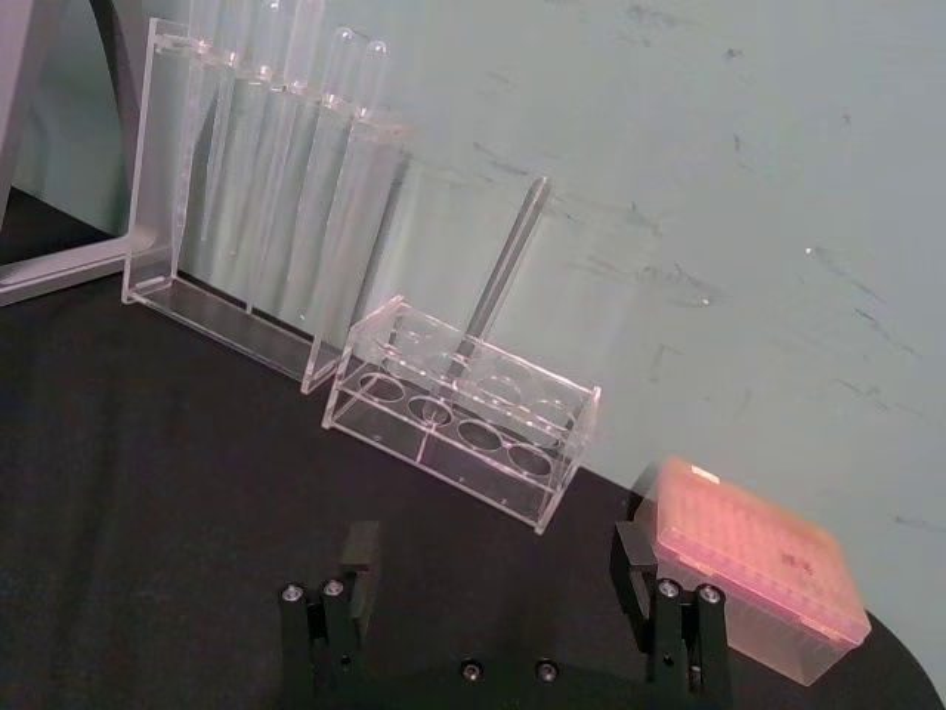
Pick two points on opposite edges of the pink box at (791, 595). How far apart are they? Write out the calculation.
Real span ≈ 12.2 cm
Endpoints: (655, 528), (866, 633)
Span in pixels = √((866 − 655)² + (633 − 528)²) = 236 px
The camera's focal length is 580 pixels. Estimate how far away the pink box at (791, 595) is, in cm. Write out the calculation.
Distance = focal length × real span / span in pixels = 580 × 12.2 / 236 = 30.0 cm
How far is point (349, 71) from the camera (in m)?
0.38
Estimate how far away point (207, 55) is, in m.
0.35
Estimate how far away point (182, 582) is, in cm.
25.3
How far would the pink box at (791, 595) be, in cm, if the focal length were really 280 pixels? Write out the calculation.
Distance = focal length × real span / span in pixels = 280 × 12.2 / 236 = 14.5 cm
